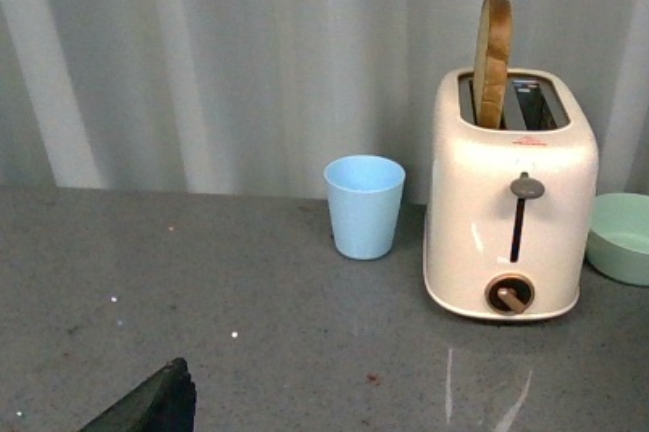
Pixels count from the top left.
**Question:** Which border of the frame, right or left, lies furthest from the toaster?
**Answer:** Left.

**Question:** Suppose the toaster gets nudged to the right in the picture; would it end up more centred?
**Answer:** No.

